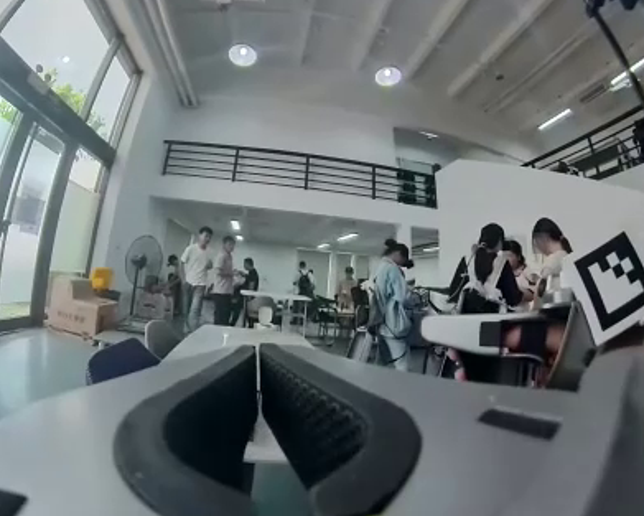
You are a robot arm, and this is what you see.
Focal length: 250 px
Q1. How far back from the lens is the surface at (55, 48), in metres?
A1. 1.08 m

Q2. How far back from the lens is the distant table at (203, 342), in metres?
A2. 1.15 m

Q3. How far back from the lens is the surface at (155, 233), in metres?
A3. 4.43 m

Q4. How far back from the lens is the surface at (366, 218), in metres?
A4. 5.00 m

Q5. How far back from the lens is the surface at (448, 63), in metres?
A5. 4.81 m

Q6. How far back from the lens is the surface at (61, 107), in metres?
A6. 1.45 m

